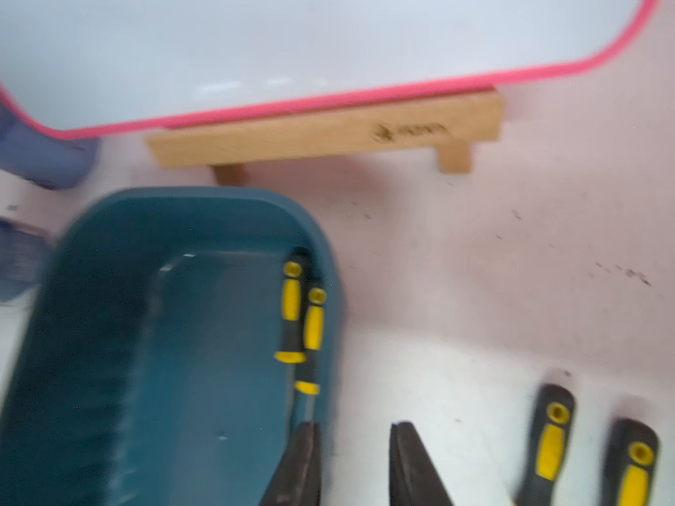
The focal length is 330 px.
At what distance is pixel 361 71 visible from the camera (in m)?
0.16

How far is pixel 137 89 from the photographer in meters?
0.19

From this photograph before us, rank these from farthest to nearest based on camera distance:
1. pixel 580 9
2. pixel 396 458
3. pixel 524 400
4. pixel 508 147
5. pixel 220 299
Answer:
1. pixel 220 299
2. pixel 508 147
3. pixel 524 400
4. pixel 580 9
5. pixel 396 458

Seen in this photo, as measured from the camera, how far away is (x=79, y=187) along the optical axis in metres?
0.28

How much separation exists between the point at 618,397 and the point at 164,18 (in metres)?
0.28

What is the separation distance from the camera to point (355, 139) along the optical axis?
0.546ft

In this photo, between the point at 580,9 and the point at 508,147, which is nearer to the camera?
the point at 580,9

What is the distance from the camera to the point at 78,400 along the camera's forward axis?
0.686 feet

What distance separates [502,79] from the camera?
5.99 inches

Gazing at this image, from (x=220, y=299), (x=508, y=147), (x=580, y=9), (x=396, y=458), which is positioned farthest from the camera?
(x=220, y=299)

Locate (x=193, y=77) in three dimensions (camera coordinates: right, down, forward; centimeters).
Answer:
(-7.5, -8.6, 18.1)

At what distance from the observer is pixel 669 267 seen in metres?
0.16

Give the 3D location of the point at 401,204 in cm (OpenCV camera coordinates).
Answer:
(4.2, -2.9, 20.5)

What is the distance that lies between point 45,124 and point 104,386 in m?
0.16

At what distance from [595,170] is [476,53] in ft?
0.33

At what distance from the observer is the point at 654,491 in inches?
5.54

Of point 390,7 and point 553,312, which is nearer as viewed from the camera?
point 390,7

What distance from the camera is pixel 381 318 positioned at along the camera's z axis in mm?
192

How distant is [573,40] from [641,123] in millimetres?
88

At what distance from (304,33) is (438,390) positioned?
0.18 metres

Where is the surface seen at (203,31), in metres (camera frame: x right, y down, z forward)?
(-0.064, -0.099, 0.165)

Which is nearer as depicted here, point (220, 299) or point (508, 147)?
point (508, 147)

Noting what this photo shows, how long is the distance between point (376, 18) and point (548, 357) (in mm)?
178
